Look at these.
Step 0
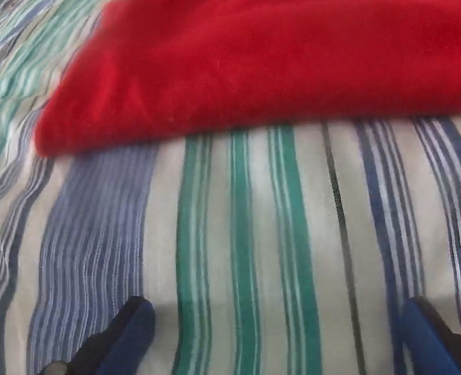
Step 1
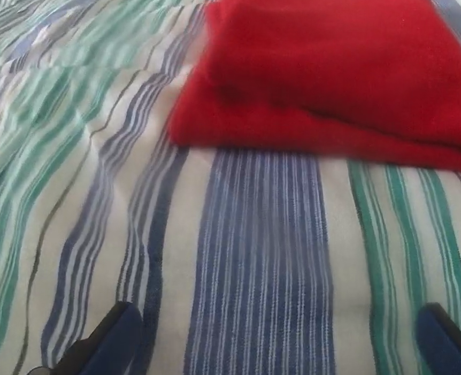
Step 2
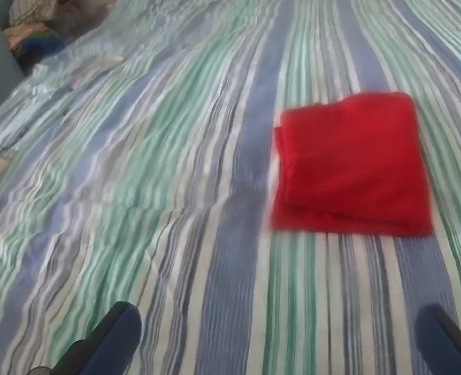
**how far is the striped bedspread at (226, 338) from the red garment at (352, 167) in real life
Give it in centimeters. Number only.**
25

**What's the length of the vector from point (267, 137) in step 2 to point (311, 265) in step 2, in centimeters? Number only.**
23

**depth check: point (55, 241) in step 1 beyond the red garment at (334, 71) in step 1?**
no

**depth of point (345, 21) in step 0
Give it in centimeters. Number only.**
14

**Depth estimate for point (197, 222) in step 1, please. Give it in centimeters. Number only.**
13

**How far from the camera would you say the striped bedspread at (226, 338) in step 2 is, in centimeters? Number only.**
29

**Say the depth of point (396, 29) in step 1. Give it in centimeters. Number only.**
18

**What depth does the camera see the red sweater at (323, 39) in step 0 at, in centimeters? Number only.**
14

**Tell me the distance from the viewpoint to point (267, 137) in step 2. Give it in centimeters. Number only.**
48

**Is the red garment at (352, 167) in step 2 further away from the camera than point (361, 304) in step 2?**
yes

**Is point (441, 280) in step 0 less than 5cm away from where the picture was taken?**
no

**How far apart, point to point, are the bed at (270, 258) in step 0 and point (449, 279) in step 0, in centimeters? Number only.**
6

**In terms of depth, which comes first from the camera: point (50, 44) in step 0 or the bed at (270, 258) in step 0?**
bed at (270, 258) in step 0

